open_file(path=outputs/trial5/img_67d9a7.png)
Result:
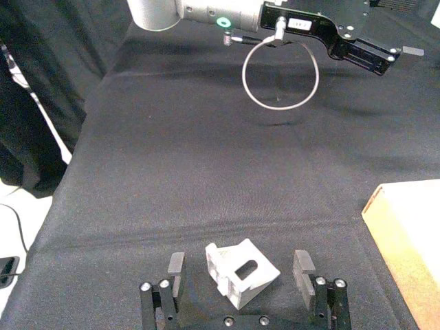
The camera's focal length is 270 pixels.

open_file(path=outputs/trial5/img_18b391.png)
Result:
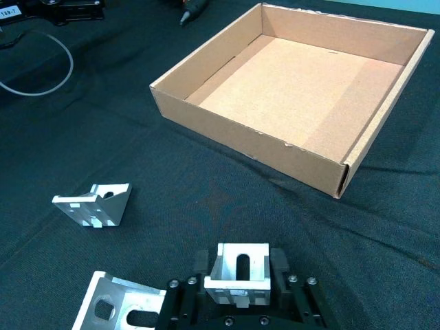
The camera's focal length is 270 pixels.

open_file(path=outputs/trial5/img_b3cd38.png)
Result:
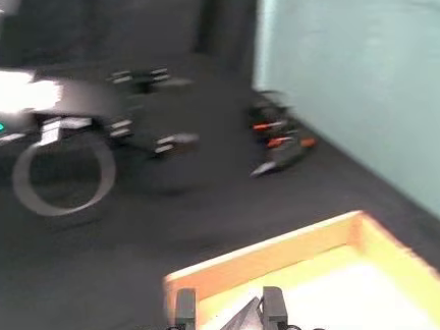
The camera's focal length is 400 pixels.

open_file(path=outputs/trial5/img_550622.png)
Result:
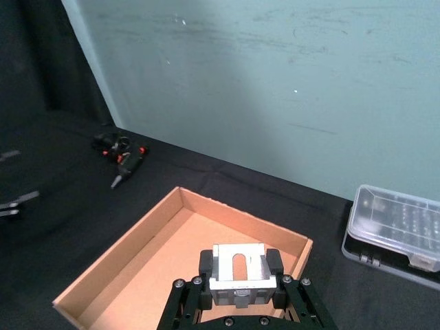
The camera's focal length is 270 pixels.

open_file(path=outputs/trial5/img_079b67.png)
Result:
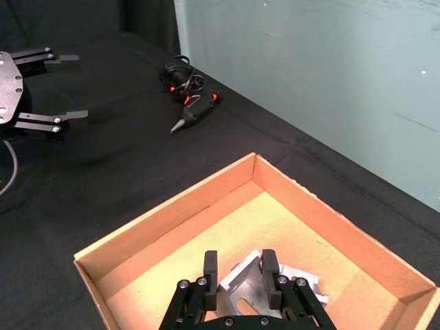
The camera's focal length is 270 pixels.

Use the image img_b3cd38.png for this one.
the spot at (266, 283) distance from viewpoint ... 0.357 m.
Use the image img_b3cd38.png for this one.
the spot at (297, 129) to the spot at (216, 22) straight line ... 0.541 m.
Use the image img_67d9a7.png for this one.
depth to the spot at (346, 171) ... 0.267 m.
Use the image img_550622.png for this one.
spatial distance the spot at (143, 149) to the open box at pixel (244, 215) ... 0.274 m.
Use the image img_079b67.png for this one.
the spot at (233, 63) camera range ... 0.859 m.
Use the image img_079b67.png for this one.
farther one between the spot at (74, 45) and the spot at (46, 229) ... The spot at (74, 45).
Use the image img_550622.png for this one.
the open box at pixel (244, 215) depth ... 0.350 m.
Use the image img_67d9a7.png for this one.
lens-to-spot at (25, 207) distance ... 1.065 m.
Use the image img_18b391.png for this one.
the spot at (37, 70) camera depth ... 0.403 m.
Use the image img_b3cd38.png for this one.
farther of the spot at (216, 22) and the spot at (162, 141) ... The spot at (216, 22).
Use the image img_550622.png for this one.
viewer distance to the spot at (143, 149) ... 0.533 m.
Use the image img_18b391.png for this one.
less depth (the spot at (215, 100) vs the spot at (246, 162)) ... The spot at (246, 162).
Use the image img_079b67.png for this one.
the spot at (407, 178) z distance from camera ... 0.580 m.
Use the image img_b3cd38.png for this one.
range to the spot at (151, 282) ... 0.346 m.
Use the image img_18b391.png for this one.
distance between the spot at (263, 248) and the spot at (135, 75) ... 0.299 m.
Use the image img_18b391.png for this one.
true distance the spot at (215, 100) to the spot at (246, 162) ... 0.096 m.
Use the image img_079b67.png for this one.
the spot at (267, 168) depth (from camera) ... 0.295 m.
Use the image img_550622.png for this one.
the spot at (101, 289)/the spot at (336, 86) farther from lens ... The spot at (336, 86).
